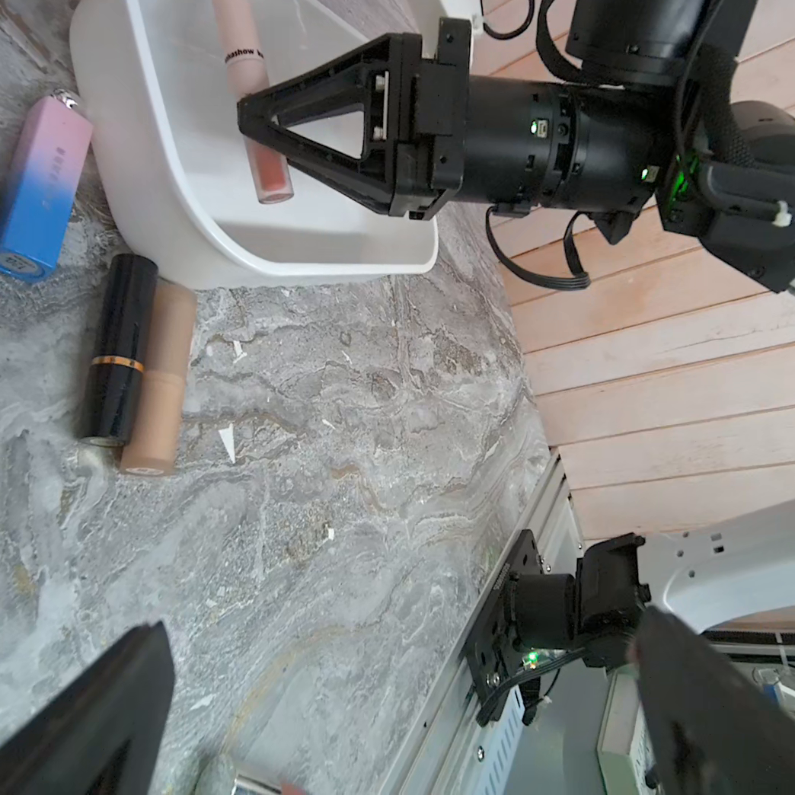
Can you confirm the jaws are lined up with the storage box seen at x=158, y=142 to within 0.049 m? no
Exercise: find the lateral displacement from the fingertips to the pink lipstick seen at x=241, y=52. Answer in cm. left by 7.4 cm
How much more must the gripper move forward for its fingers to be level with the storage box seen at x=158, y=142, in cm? around 14.3 cm
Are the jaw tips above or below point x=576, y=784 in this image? above
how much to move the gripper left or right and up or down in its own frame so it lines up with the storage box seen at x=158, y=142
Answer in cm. left by 9.2 cm, then up by 6.6 cm
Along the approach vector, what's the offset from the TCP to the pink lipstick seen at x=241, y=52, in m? around 0.205 m
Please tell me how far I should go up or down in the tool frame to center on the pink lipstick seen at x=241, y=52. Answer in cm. up by 9.5 cm
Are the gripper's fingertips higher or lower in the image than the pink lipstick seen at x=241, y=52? lower
